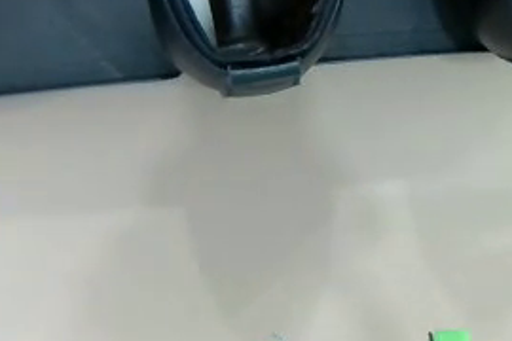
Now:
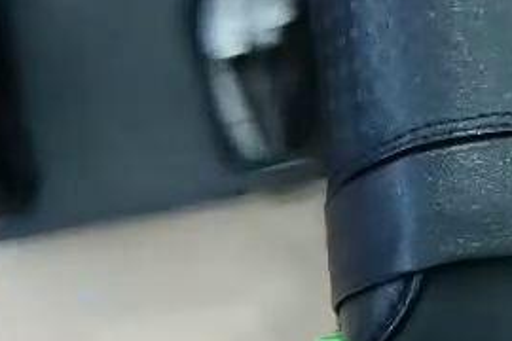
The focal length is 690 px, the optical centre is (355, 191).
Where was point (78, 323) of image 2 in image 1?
out of view
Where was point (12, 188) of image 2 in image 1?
out of view
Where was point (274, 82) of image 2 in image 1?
out of view
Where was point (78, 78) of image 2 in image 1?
out of view
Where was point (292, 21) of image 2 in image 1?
out of view
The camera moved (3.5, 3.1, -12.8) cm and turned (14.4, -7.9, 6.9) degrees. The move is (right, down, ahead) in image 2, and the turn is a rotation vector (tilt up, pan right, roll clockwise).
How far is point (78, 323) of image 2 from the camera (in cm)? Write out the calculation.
Match in image 1: out of view, so can't triangulate
Depth by eye ≈ 48.3 cm
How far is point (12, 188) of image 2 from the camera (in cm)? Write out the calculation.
Match in image 1: out of view, so can't triangulate
Depth by eye ≈ 40.0 cm
